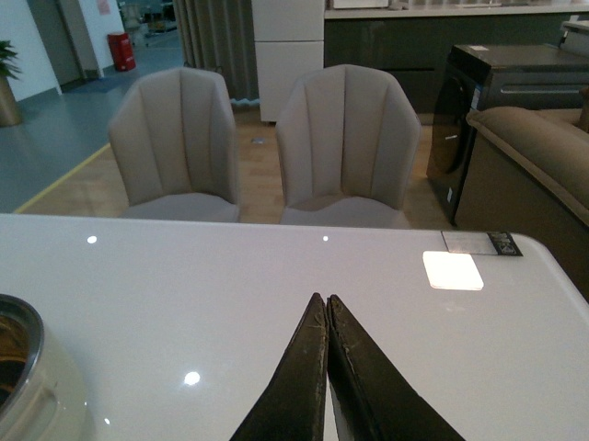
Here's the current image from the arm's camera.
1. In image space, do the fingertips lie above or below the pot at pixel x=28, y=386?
above
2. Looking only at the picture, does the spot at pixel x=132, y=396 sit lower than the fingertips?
yes
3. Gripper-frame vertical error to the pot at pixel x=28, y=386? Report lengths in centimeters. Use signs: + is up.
-20.9
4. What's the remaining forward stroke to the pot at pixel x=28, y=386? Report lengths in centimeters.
12.5
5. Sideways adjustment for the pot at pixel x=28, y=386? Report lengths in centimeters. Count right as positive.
-23.9
